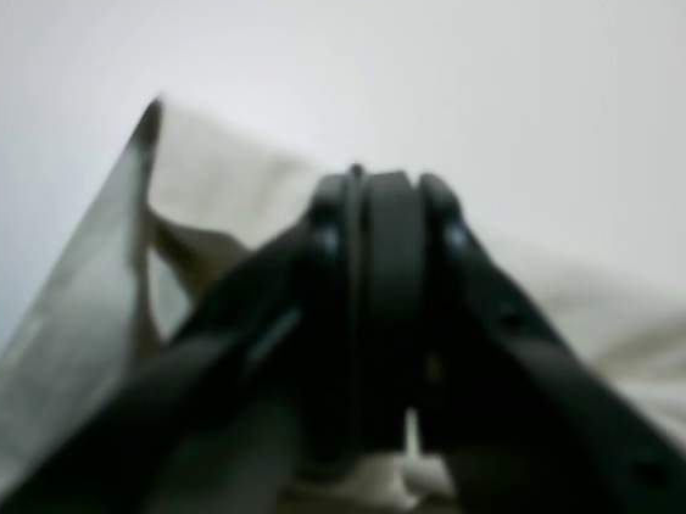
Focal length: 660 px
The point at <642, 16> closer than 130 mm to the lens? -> no
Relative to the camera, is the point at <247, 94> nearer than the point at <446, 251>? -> no
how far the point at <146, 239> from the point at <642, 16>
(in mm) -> roughly 242 mm
